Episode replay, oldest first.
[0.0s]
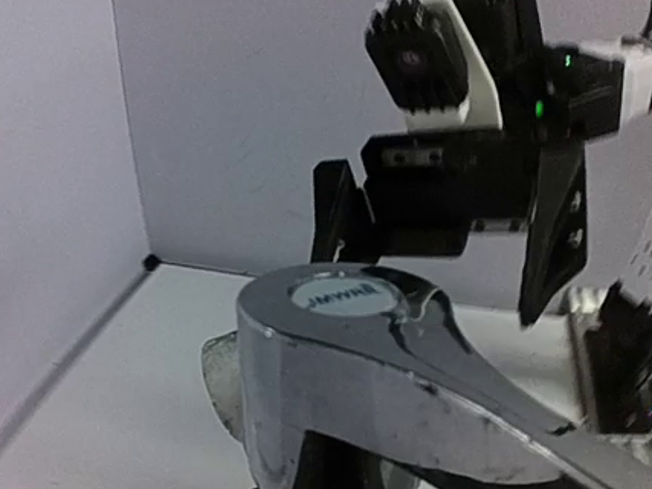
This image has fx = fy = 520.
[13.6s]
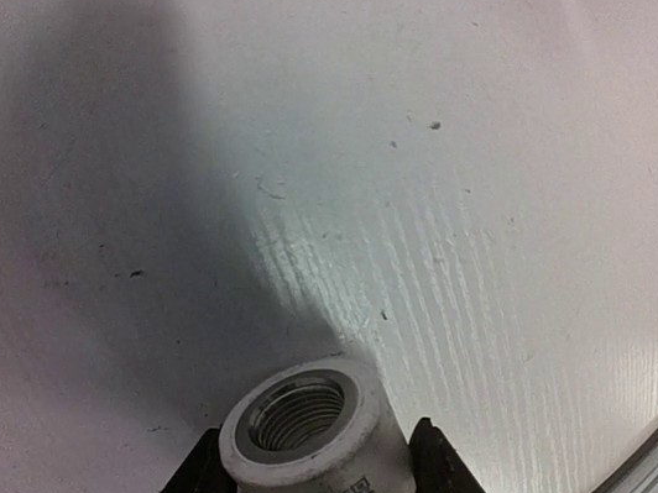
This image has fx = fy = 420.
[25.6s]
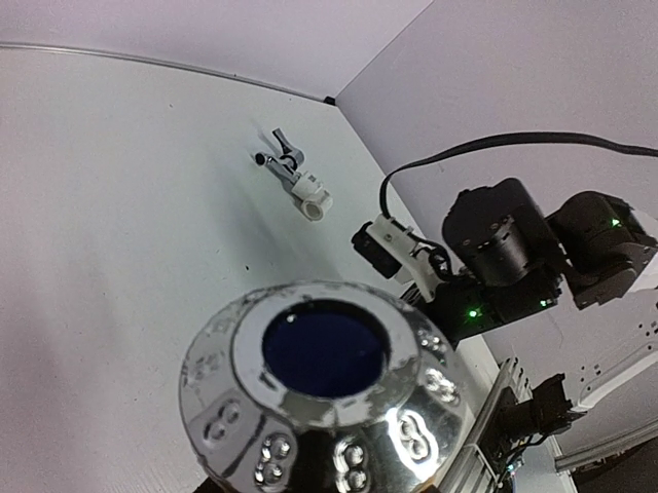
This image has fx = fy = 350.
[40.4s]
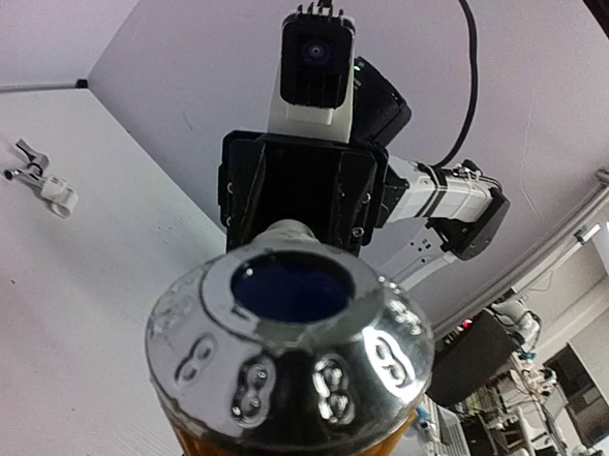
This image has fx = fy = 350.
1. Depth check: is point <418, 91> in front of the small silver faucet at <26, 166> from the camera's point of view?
no
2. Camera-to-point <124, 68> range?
704 millimetres or so.
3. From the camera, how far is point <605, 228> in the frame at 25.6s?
Approximately 204 millimetres.
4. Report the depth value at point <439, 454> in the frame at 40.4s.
Close to 731 millimetres.
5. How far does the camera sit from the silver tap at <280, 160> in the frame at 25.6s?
Roughly 482 millimetres from the viewpoint.
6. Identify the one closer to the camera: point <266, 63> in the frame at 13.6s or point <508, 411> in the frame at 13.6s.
Point <266, 63> in the frame at 13.6s is nearer.
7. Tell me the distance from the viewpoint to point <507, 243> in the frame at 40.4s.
701 millimetres, roughly.
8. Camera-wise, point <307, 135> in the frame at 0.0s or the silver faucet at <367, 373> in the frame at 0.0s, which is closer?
I'd say the silver faucet at <367, 373> in the frame at 0.0s.
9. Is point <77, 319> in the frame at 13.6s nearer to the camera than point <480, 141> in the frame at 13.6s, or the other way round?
That's point <77, 319> in the frame at 13.6s.
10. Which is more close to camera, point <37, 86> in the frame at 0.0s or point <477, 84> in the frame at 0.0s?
Going with point <477, 84> in the frame at 0.0s.
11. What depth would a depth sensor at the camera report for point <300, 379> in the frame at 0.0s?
Roughly 62 millimetres from the viewpoint.
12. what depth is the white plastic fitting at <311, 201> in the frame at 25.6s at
463 millimetres from the camera.
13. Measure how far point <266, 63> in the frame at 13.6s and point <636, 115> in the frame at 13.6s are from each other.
Approximately 143 millimetres.
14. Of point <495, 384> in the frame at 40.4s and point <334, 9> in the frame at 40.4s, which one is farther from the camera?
Probably point <495, 384> in the frame at 40.4s.
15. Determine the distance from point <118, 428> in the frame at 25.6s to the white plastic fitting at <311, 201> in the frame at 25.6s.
Looks like 350 millimetres.
